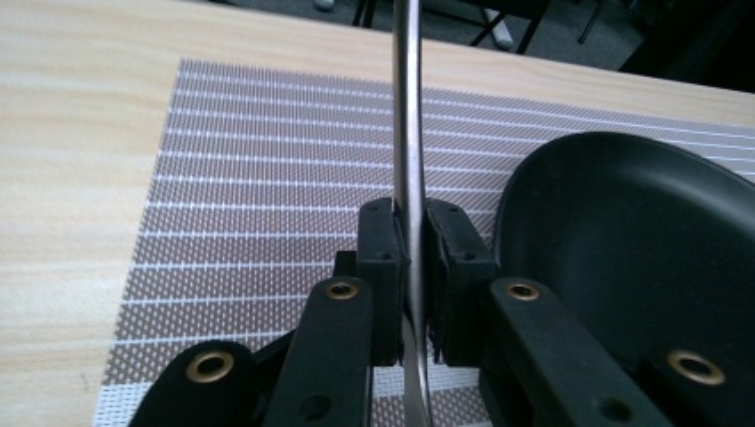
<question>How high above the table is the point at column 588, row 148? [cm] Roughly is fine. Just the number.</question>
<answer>2</answer>
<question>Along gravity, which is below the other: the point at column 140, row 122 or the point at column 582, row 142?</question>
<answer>point at column 140, row 122</answer>
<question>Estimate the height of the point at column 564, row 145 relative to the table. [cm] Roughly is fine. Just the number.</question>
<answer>2</answer>
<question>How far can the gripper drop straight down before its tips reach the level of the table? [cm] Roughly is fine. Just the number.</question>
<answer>4</answer>
